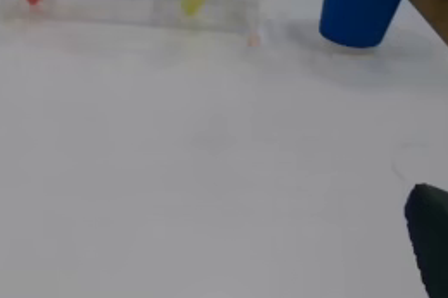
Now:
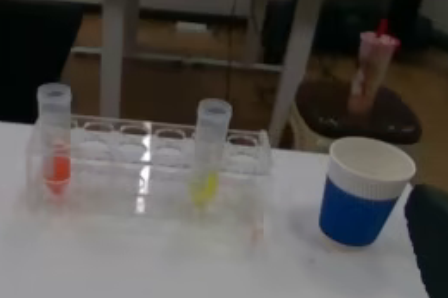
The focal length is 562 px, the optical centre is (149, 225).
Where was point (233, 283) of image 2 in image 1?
[229, 77]
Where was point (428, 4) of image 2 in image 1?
out of view
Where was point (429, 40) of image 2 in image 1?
out of view
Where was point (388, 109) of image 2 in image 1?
out of view
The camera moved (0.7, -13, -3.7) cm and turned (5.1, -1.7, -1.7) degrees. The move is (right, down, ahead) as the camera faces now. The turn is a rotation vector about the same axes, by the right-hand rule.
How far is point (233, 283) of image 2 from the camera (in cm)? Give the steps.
Same point in image 1: (229, 77)
Lens distortion: small
Corrected for the turn = (229, 77) rotated by (-5.1, 1.7, 1.7) degrees = (248, 131)
Disparity in y = 131 − 283 = -152 px
Pixels from centre = 131 − 225 = -94 px
Depth = (focal length × move down − pixels from centre × move ahead) ÷ disparity = (562 × (-13) − (-94) × (-3.7)) ÷ (-152) = (-7306 − 347.8) ÷ (-152) = -7653.8 ÷ (-152) = 50.4 cm
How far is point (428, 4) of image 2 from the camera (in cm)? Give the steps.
Same point in image 1: out of view, so can't triangulate
Depth by eye ≈ 318.2 cm
